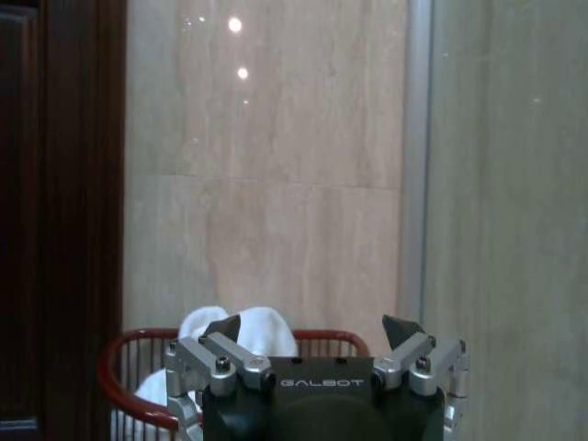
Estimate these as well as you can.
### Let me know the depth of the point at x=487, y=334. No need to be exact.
roughly 62 cm

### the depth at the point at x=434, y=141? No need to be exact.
roughly 57 cm

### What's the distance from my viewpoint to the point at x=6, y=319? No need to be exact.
roughly 59 cm

